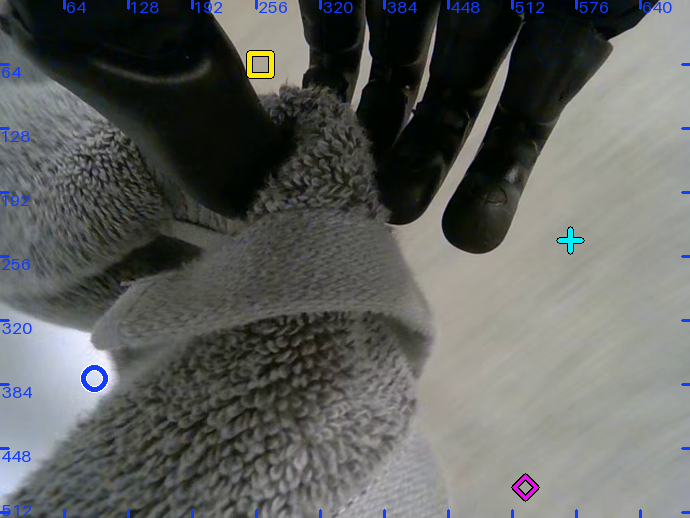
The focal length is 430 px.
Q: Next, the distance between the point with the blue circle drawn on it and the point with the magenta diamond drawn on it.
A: 48.4 centimeters
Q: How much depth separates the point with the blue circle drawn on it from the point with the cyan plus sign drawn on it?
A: 14.3 centimeters
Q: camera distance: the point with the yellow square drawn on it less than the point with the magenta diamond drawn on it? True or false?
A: false
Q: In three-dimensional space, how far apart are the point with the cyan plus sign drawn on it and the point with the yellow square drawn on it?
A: 53.1 centimeters
